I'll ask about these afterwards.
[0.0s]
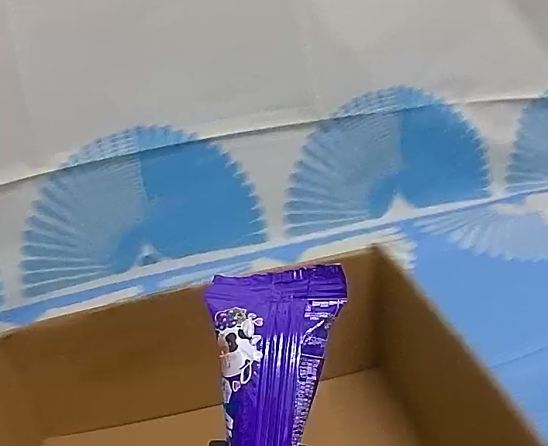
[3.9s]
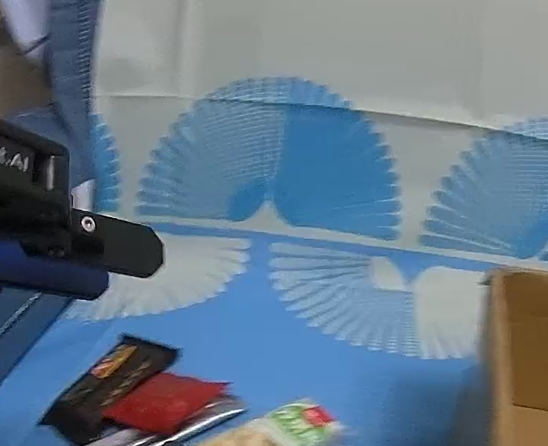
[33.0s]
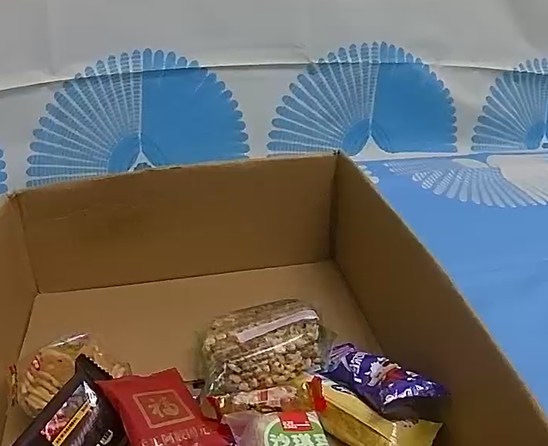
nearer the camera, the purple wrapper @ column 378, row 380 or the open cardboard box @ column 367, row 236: The purple wrapper.
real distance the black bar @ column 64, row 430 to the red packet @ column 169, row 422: 6 cm.
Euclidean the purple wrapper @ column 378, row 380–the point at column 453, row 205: 39 cm.
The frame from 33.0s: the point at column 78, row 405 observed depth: 31 cm.
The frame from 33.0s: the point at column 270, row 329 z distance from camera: 36 cm.
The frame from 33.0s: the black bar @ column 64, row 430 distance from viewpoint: 29 cm.
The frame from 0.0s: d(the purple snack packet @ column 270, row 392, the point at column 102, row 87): 54 cm.
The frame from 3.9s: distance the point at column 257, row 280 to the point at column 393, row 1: 32 cm.
